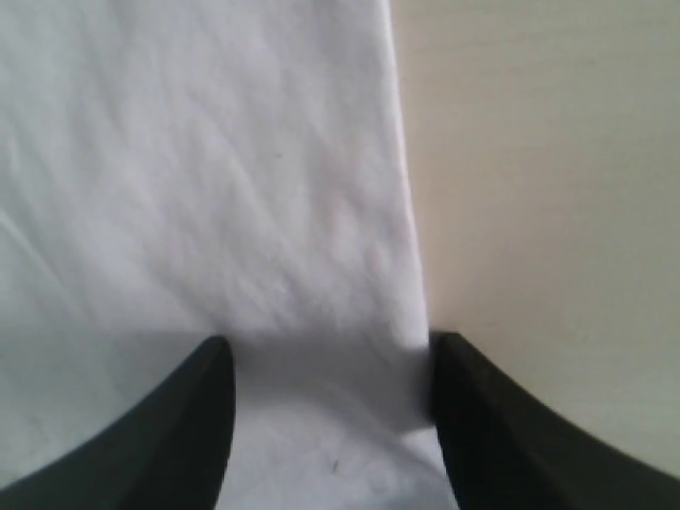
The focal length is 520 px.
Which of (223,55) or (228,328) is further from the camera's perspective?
(228,328)

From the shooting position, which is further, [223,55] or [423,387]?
[423,387]

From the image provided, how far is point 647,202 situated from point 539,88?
30mm

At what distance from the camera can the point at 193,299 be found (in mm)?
121

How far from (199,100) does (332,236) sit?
0.037m

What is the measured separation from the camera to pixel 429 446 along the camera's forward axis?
13.3cm

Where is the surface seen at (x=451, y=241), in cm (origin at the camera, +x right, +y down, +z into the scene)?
(2.3, 0.2, 10.8)

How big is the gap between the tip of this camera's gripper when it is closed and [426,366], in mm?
21

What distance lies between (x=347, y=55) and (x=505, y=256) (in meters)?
0.051

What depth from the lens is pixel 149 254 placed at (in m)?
0.117

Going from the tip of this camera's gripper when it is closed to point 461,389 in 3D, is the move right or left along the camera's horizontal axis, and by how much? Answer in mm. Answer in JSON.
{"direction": "right", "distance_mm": 24}

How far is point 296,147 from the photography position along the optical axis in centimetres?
10.0

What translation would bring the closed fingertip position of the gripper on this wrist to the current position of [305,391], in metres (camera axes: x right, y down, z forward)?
(-0.008, 0.008, 0.010)

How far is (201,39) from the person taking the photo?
0.093 metres

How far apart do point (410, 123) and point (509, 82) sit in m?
0.018

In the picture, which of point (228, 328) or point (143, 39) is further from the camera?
point (228, 328)

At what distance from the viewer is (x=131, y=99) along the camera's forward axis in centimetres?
10.0

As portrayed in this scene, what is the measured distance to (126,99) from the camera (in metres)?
0.100

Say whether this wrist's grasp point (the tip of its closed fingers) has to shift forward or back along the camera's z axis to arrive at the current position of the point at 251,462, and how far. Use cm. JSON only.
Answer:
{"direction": "forward", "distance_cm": 2.7}

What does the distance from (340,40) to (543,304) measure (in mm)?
68

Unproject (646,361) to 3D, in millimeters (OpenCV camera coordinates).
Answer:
(67, 28, 115)

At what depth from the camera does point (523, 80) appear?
0.297 ft

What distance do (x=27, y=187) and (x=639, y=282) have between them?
12.9 cm

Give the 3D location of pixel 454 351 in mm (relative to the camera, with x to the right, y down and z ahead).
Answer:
(23, 24, 106)

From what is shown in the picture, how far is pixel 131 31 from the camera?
94 mm
